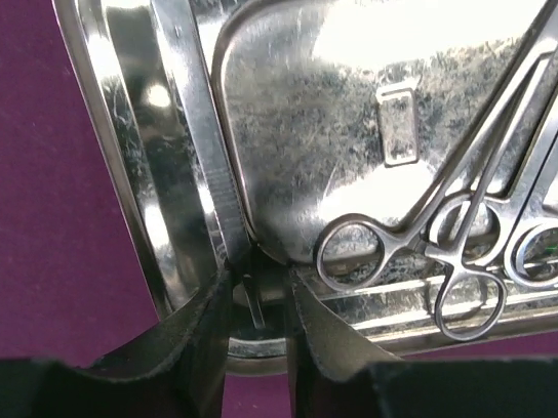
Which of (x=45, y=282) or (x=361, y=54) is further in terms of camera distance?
(x=45, y=282)

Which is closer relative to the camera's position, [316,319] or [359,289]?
[316,319]

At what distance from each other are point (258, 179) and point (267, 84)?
0.031 metres

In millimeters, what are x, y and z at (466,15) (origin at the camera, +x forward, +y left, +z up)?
(119, -57, 58)

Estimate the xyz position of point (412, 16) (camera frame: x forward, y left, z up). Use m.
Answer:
(0.120, -0.040, 0.058)

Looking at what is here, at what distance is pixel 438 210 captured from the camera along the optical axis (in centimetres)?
13.9

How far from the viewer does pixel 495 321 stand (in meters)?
0.151

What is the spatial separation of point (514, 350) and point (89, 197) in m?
0.175

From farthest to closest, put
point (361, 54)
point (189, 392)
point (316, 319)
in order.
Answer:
point (361, 54), point (316, 319), point (189, 392)

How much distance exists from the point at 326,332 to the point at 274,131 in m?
0.069

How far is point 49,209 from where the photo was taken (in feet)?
0.467

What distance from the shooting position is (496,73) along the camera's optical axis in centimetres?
12.5

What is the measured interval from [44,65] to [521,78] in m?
0.152

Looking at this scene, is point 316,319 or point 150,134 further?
point 150,134

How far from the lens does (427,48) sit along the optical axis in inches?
4.81

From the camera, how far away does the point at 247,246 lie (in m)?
0.145

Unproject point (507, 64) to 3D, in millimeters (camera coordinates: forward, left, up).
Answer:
(124, -72, 46)

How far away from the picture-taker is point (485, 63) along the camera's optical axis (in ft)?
0.405

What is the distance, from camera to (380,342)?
0.513 feet

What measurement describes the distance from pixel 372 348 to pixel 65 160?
117 mm

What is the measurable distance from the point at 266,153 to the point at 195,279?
54 mm

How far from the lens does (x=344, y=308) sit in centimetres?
15.2

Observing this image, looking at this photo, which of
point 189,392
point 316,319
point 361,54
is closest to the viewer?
point 189,392
